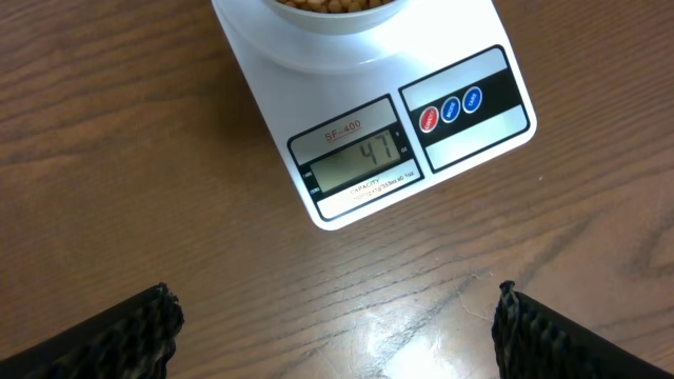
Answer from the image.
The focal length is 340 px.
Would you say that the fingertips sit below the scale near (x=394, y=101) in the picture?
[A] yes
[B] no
[A] yes
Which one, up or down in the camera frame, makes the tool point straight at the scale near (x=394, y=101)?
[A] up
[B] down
[A] up
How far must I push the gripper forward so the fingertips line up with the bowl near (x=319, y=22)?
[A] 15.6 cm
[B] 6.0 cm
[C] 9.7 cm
[C] 9.7 cm
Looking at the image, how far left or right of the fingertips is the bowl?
0.8 cm left
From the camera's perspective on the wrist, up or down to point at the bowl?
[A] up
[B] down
[A] up
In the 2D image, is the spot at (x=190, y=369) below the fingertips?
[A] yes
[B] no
[A] yes
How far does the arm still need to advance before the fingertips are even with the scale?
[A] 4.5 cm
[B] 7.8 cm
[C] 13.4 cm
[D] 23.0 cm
[C] 13.4 cm
